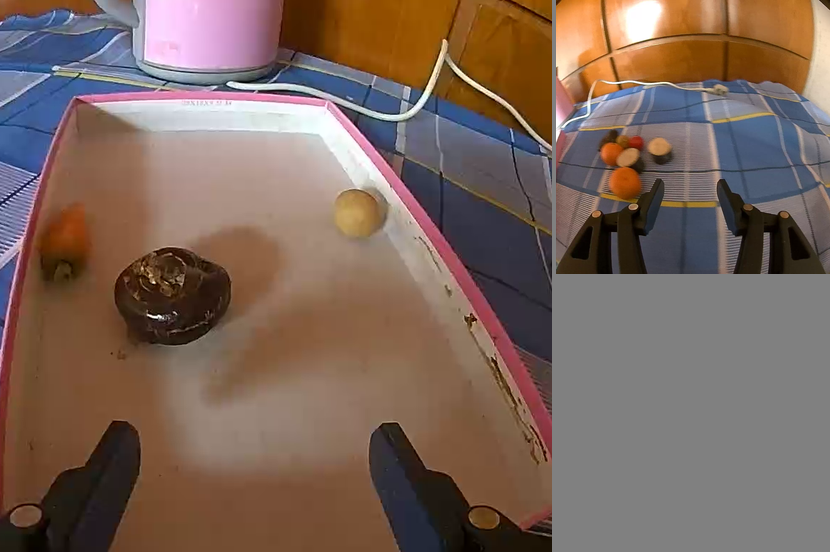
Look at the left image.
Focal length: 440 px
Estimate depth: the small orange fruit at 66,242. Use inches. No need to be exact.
~7 inches
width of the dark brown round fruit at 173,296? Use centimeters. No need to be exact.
~4 centimeters
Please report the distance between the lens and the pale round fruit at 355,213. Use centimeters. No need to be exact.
~22 centimeters
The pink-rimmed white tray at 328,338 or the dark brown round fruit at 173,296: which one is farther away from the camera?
the pink-rimmed white tray
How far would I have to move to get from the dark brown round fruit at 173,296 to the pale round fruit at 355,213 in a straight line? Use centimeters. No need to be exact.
~11 centimeters
